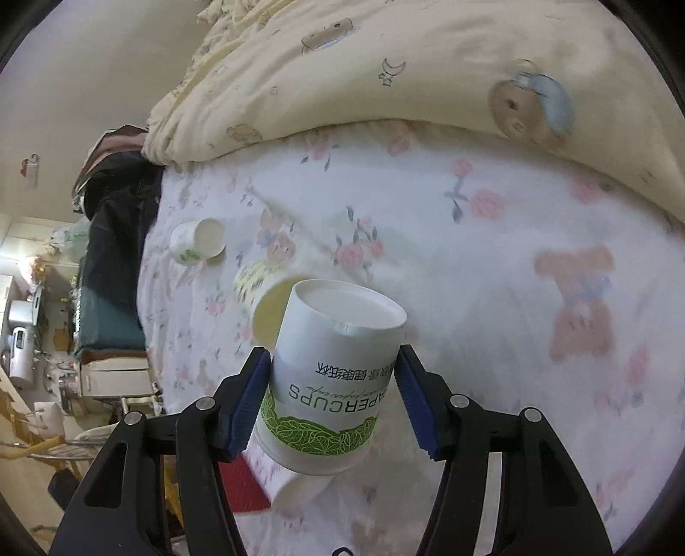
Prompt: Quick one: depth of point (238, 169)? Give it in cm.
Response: Maybe 33.0 centimetres.

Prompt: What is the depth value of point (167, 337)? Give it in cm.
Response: Approximately 43.3 centimetres.

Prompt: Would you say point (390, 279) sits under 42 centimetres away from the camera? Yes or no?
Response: yes

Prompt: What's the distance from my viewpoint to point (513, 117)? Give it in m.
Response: It's about 0.092 metres away.

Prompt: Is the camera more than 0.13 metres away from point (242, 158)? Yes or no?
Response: yes

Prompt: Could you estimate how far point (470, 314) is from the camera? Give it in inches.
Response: The depth is 5.4 inches.

